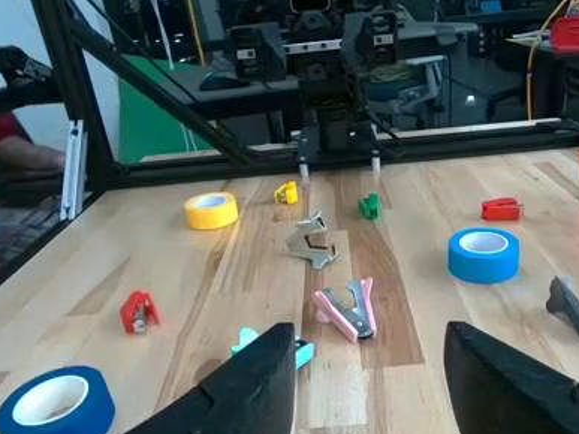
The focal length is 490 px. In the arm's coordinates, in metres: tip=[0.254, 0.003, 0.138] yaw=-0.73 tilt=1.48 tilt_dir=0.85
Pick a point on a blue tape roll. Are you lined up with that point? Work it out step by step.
Blue tape roll: at (57, 413)
Where the gripper would land if lowered straight down: below the image
Gap right in the image ≈ -0.195 m
Gap up in the image ≈ 0.134 m
Image right, in the arm's axes = (cos(yaw), sin(yaw)) = (cos(-0.73), sin(-0.73)) = (0.745, -0.667)
Image up, in the arm's axes = (-sin(yaw), cos(yaw)) = (0.667, 0.745)
Move = gap right * image right + gap up * image up = -0.195 * (0.745, -0.667) + 0.134 * (0.667, 0.745) = (-0.056, 0.230) m
New position = tip + move = (0.254, 0.003) + (-0.056, 0.230) = (0.198, 0.233) m
Distance to move = sqrt((-0.056)^2 + 0.230^2) = 0.237 m
Lined up (within 0.02 m)? 0.237 >= 0.02, so no
